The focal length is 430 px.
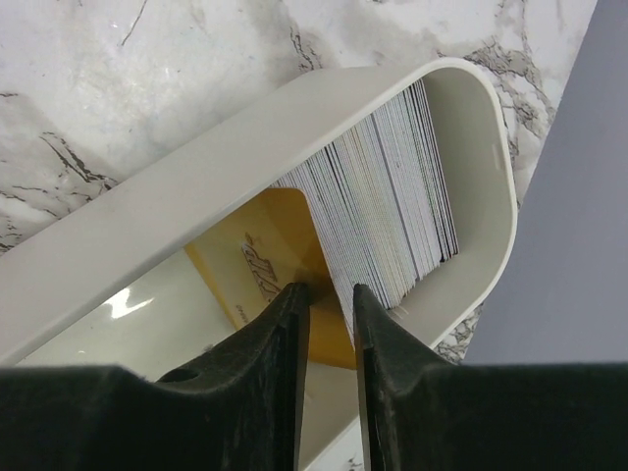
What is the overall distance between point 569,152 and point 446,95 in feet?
0.700

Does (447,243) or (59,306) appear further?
(447,243)

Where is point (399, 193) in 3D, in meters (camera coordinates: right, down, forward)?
(0.035, -0.017, 0.171)

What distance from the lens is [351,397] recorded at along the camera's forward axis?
163mm

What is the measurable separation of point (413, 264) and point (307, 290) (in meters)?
0.067

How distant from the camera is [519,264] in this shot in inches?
13.51

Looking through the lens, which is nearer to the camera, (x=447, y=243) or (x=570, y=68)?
(x=447, y=243)

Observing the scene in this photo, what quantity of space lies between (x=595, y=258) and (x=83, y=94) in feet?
1.088

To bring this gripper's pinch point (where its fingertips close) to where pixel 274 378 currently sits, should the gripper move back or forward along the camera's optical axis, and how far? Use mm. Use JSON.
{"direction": "back", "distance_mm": 71}

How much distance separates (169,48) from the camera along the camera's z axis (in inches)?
6.36

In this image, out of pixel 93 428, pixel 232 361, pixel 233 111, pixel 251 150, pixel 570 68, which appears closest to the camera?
pixel 93 428

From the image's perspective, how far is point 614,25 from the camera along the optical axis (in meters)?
0.304

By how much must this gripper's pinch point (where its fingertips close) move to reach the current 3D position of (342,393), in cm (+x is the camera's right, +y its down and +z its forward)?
(0.6, 4.2, 1.6)

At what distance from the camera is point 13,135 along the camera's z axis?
145 mm

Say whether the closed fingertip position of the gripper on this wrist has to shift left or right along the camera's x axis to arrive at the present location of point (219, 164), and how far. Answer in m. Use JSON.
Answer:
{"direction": "left", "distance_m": 0.036}

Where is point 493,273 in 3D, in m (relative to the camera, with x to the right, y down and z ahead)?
(0.080, 0.017, 0.184)

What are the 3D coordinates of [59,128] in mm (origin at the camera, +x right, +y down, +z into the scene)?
(-87, -37, 151)

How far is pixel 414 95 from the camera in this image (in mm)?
163

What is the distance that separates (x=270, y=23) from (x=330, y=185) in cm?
8.0

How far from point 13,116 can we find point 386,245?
138 millimetres

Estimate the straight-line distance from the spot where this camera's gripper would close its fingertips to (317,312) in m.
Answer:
0.012

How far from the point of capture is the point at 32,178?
151 mm

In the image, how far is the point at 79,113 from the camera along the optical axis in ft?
0.502

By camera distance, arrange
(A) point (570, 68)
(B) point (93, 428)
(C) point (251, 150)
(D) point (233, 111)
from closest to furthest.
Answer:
(B) point (93, 428) → (C) point (251, 150) → (D) point (233, 111) → (A) point (570, 68)

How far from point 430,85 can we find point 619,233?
22.2 cm

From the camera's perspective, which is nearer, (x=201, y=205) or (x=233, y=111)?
(x=201, y=205)

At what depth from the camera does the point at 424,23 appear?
219 mm
